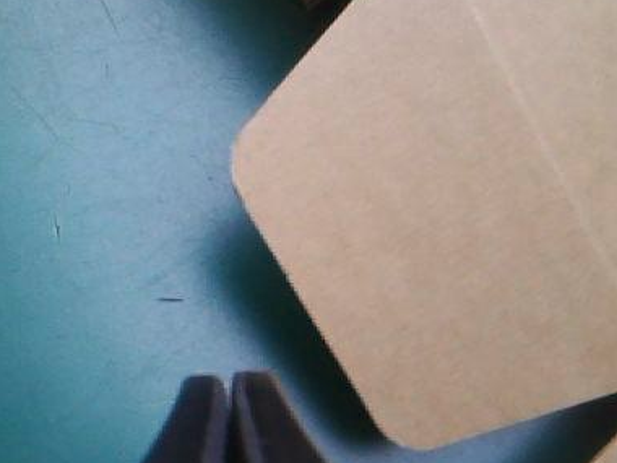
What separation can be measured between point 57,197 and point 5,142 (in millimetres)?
31

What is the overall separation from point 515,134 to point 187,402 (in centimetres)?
15.3

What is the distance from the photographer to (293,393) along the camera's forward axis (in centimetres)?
31.0

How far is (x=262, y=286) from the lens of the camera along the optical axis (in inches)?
12.50

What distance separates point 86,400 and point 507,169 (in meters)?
0.169

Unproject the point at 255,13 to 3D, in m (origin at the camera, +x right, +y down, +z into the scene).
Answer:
(-0.023, -0.094, 0.345)

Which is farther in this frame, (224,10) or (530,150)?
(224,10)

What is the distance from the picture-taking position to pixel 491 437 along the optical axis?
325 millimetres

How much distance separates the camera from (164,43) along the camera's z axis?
33.2cm

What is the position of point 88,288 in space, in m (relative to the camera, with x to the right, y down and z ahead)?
(-0.084, 0.022, 0.300)

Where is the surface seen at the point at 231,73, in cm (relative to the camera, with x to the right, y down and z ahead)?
(-3.2, -6.6, 33.6)

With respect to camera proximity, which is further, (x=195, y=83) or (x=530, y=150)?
(x=195, y=83)

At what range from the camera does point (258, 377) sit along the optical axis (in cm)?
11.5

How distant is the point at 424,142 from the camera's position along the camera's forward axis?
0.764ft

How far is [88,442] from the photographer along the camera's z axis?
28.8 centimetres

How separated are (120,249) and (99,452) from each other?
7.6 centimetres

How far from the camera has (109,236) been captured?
30.7cm

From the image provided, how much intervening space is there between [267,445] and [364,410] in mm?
228

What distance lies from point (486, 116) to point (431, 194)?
2.6cm

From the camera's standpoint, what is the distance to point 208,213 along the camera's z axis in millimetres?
319
